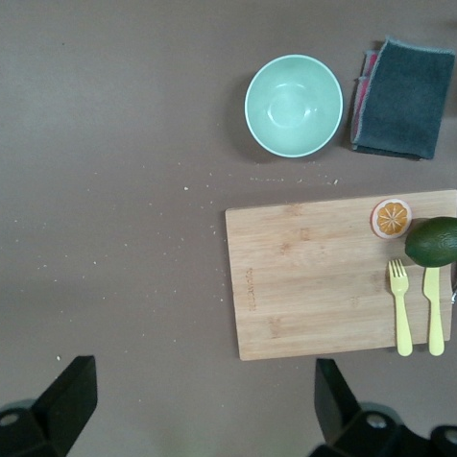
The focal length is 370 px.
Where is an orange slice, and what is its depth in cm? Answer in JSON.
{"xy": [390, 220], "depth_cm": 52.4}
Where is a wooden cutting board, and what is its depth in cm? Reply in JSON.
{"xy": [309, 261], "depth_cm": 54.0}
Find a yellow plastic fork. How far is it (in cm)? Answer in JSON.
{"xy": [398, 280], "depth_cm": 53.7}
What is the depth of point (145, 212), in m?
0.536
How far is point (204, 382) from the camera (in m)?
0.598
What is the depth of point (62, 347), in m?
0.582
